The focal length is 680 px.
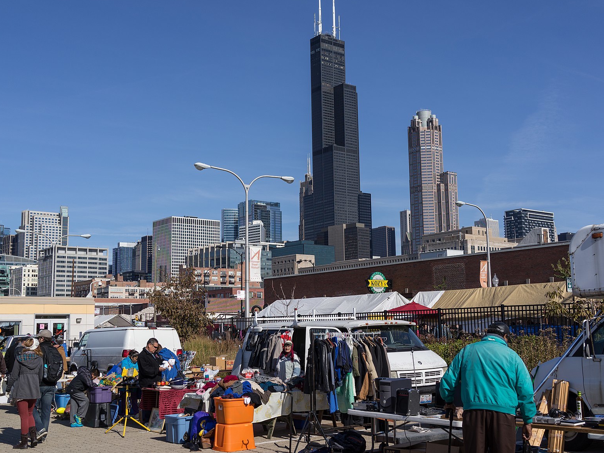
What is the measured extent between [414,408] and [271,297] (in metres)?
47.1

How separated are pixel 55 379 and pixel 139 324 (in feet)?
69.6

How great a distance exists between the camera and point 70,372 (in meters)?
21.7

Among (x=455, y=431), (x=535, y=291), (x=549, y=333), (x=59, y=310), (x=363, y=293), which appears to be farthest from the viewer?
(x=363, y=293)

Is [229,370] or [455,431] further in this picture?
[229,370]

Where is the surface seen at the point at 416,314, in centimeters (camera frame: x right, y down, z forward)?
(400, 308, 2369)

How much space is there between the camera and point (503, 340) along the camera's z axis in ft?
23.3

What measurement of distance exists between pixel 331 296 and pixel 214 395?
38063 millimetres

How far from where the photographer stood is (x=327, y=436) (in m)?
11.5

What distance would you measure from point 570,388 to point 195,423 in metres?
6.30

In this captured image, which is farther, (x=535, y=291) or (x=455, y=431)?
(x=535, y=291)

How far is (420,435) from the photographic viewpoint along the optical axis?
1039cm

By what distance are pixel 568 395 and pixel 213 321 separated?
2426 centimetres

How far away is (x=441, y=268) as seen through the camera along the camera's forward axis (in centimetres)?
4284

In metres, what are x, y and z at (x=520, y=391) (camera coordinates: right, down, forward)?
(2.18, 1.65, 6.79)

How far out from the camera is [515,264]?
1497 inches

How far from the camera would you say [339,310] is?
124ft

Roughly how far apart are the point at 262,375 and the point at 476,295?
21.2 m

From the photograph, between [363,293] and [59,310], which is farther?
[363,293]

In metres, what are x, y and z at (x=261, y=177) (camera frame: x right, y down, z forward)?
(-1.73, -2.08, 28.69)

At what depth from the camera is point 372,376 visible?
494 inches

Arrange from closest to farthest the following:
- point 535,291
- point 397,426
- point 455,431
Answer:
point 455,431 < point 397,426 < point 535,291

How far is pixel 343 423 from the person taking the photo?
13.1 meters
